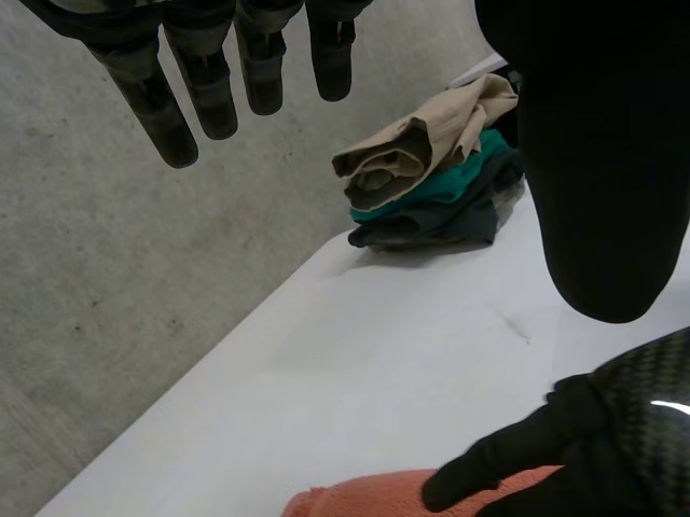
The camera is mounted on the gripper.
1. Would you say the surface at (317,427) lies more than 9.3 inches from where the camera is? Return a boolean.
true
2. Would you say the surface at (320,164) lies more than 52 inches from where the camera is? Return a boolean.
false
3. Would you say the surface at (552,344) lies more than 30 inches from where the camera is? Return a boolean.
false
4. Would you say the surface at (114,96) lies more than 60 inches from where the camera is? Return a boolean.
false
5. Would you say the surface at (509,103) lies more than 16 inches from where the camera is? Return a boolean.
true
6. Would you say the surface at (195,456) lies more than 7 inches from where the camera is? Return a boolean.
true
